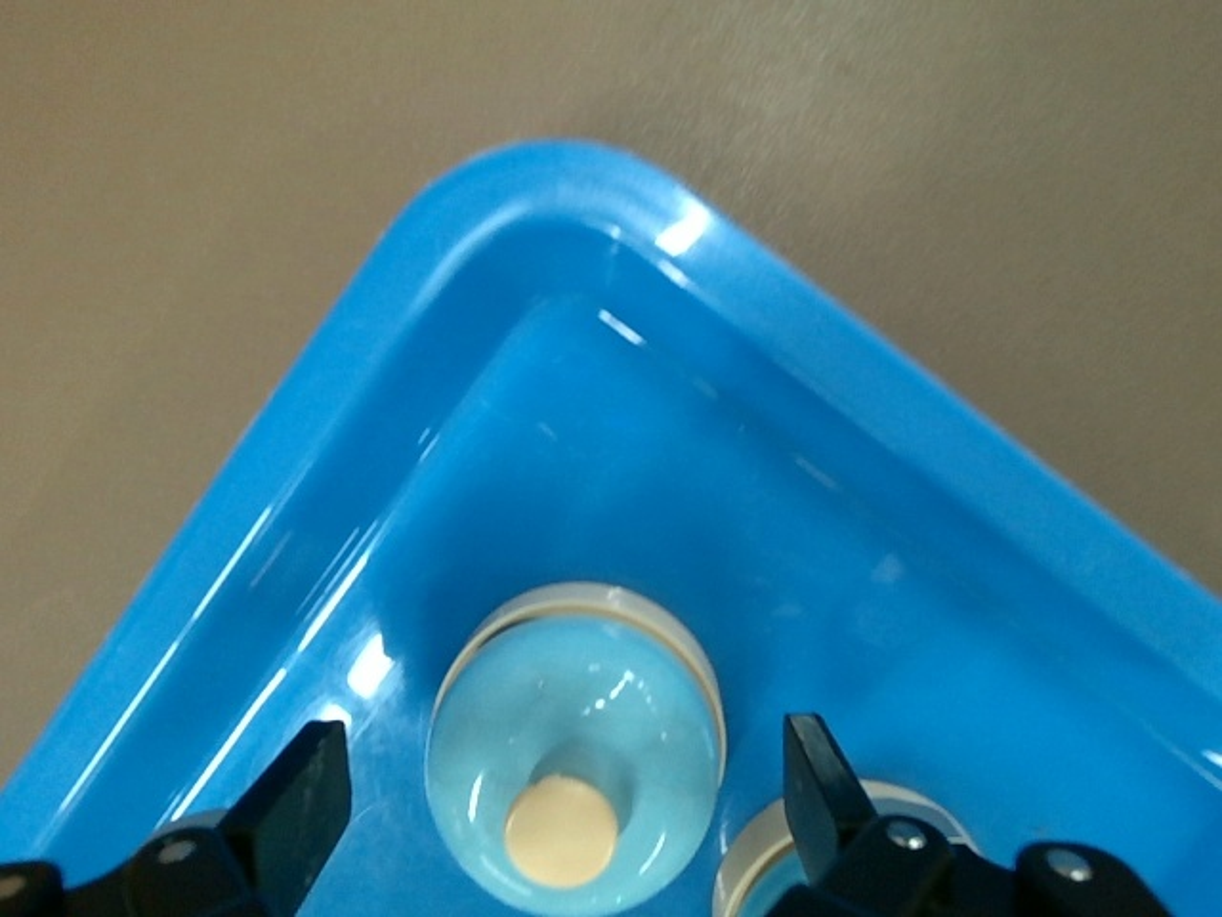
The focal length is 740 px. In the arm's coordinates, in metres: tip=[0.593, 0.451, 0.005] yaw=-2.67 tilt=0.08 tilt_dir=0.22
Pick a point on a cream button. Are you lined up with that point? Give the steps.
Cream button: pixel (562, 831)
Going straight down, the gripper lands at: (566, 730)
Gap right in the picture: about 0.004 m
Gap up in the picture: about -0.004 m
Picture right, in the arm's axes = (cos(yaw), sin(yaw)) = (cos(-2.67), sin(-2.67)) = (-0.891, -0.454)
Picture up, in the arm's axes = (-sin(yaw), cos(yaw)) = (0.454, -0.891)
Move = gap right * picture right + gap up * picture up = 0.004 * (-0.891, -0.454) + (-0.004) * (0.454, -0.891) = (-0.005, 0.002) m
Goal = tip + move = (0.593, 0.451) + (-0.005, 0.002) = (0.588, 0.453) m
Distance to move = sqrt((-0.005)^2 + 0.002^2) = 0.005 m
Lined up (within 0.02 m)? 0.005 < 0.02, so yes
